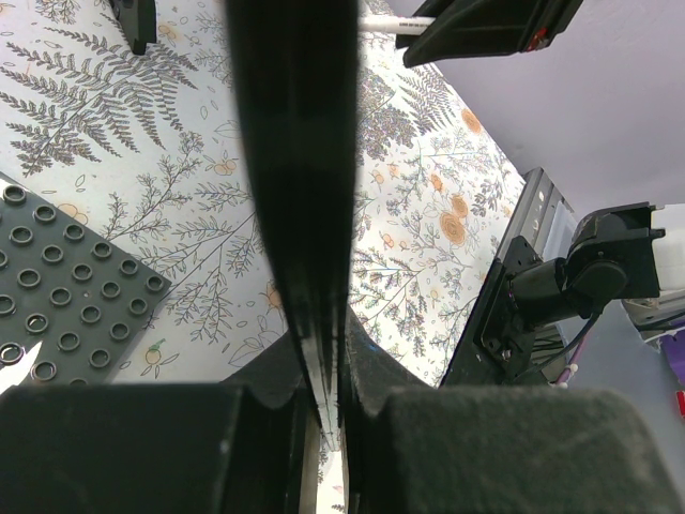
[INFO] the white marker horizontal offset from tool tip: 5.1 centimetres right
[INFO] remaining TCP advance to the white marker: 21.0 centimetres
